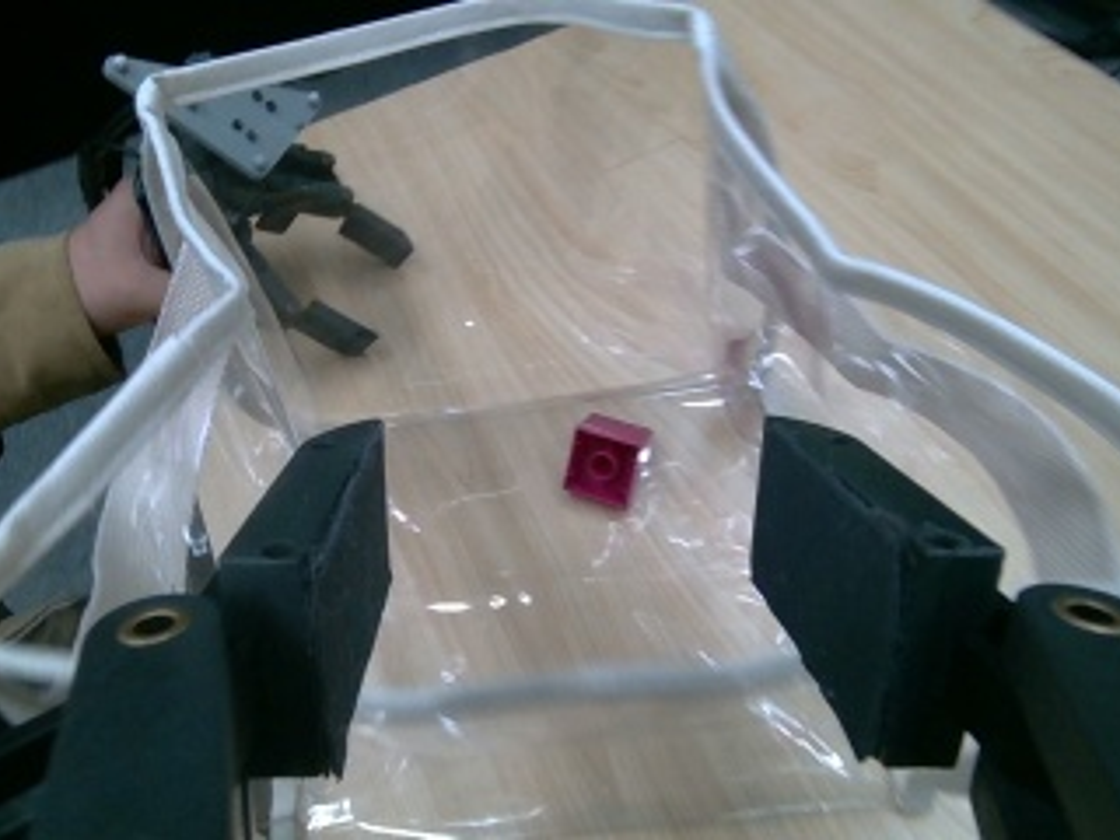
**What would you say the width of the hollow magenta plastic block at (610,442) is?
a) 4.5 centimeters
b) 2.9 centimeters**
b) 2.9 centimeters

